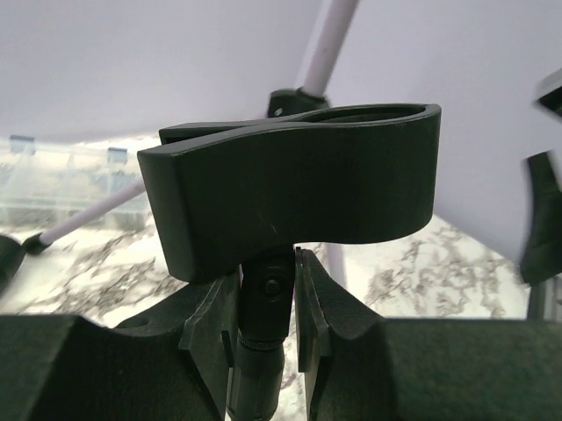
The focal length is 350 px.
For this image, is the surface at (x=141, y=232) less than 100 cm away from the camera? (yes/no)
yes
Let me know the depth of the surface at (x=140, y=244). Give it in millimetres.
432 mm
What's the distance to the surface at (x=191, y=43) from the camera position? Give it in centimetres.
63.5 cm
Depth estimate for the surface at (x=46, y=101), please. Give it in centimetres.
50.7 cm
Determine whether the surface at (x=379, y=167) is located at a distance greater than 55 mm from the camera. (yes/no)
yes
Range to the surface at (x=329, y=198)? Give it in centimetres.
10.6 cm
